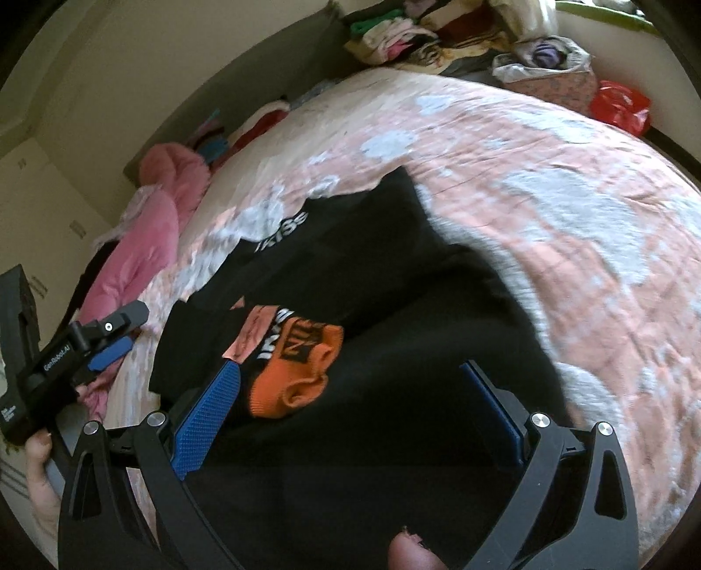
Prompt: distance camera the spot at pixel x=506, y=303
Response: 0.144 m

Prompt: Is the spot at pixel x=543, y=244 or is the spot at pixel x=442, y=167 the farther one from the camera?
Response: the spot at pixel x=442, y=167

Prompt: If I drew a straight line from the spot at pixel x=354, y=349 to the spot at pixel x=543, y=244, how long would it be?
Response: 0.169 m

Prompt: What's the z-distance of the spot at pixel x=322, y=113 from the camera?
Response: 0.873 m

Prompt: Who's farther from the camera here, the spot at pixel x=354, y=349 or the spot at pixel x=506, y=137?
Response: the spot at pixel x=506, y=137

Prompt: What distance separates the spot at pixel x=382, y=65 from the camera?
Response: 1.147 m

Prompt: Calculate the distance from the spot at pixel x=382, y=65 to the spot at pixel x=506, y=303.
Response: 1.636 m

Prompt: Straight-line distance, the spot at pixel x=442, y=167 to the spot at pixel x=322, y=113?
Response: 0.809 m

